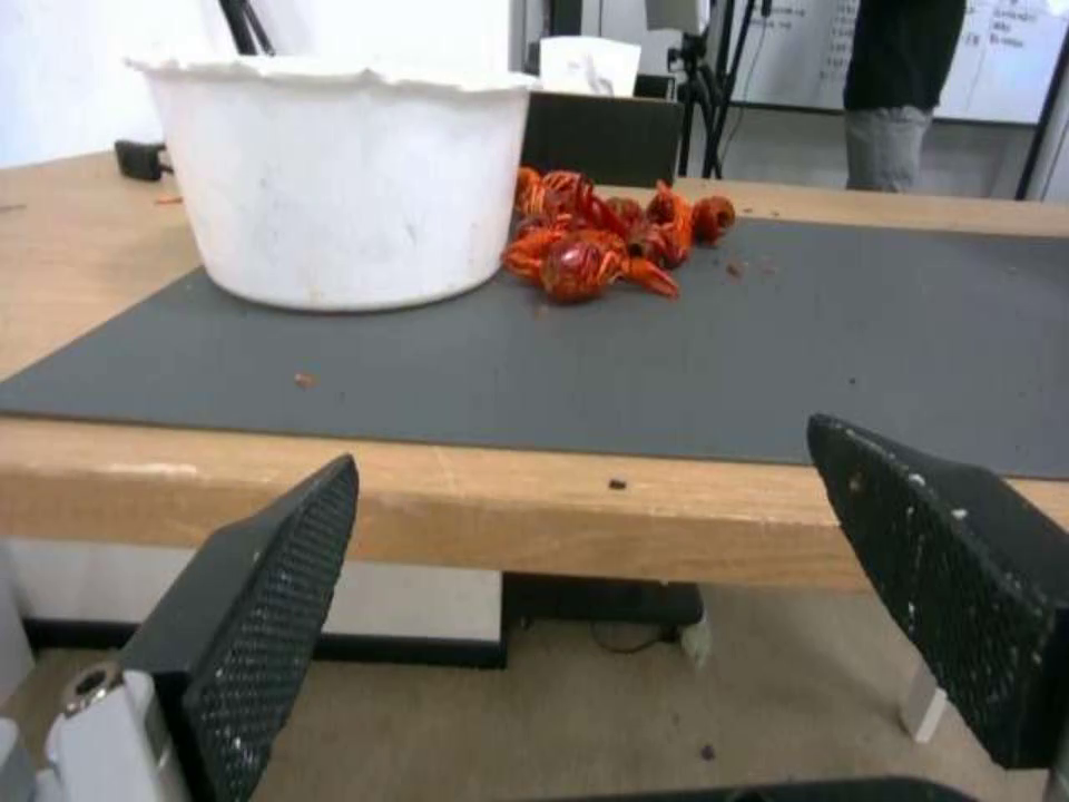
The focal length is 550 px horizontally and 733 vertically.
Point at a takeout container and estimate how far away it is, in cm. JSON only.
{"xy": [346, 187], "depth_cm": 25.0}
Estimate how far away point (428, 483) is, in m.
0.17
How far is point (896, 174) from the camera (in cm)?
184.3
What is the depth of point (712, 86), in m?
1.86
